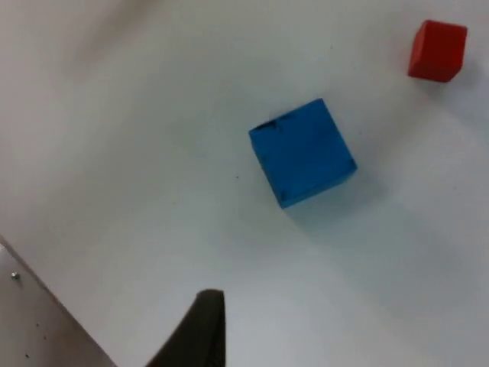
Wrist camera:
how wide would u say the red block is
Don't use digits. -> thirty-four millimetres
Need depth of the red block from the camera. Don't use digits. -> three hundred one millimetres
Estimate how far the blue cube at (302, 152) lies from the red block at (437, 50) in the physical scene. Don't use digits. -> one hundred fifteen millimetres
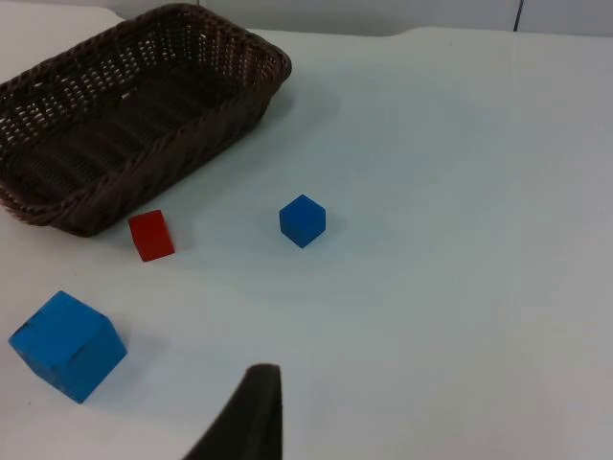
how wide would u say the large blue block at (67, 346) is
Don't use digits. -> sixty-seven millimetres
Need depth of the large blue block at (67, 346) from the camera. Don't use digits. -> three hundred ninety-six millimetres
Estimate how far the small blue block at (304, 220) lies from the large blue block at (67, 346) in the physical scene. Don't use digits. -> two hundred four millimetres
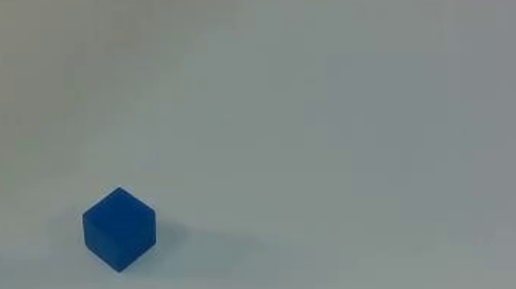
how wide would u say the small blue cube is
Don't use digits. -> forty-one millimetres
Need depth of the small blue cube from the camera. Don't use digits. -> four hundred eighty-seven millimetres
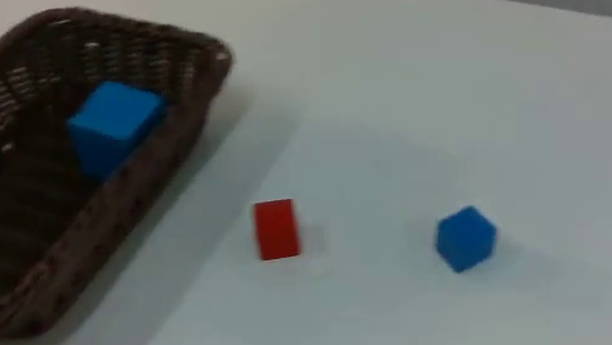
how wide would u say the small red cube is
Don't use digits. -> twenty-nine millimetres
Need depth of the small red cube from the camera. Don't use digits. -> five hundred five millimetres
